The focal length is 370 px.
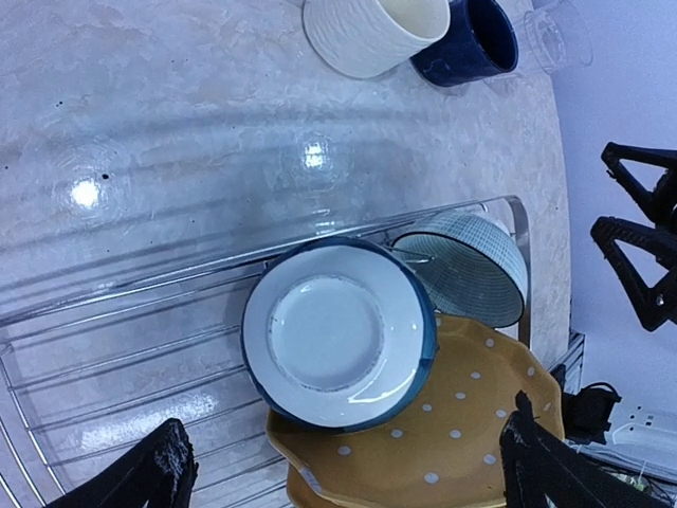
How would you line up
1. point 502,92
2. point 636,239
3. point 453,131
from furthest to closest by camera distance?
point 502,92 → point 453,131 → point 636,239

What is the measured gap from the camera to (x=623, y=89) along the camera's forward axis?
0.486 meters

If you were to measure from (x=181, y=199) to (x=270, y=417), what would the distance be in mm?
155

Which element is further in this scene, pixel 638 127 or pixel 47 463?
pixel 638 127

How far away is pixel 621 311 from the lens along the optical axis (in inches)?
22.93

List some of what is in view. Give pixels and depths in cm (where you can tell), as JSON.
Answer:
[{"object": "clear glass tumbler", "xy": [555, 36]}, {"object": "teal-and-white ribbed bowl", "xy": [465, 265], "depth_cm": 28.4}]

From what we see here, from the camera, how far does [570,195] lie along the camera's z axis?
631 millimetres

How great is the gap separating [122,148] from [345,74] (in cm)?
19.9

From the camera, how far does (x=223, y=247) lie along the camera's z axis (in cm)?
26.0

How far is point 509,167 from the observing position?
1.496 ft

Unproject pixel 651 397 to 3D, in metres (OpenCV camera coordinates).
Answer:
(0.637, 0.292, 0.537)

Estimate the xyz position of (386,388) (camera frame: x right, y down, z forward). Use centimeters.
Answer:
(2.2, 6.4, 16.9)

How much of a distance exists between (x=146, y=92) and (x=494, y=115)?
0.404 m

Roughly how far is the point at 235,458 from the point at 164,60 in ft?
1.029

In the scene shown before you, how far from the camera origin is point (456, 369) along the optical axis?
259 millimetres

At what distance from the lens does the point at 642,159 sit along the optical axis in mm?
212

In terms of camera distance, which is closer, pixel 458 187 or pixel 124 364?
pixel 124 364

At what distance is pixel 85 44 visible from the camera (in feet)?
0.620
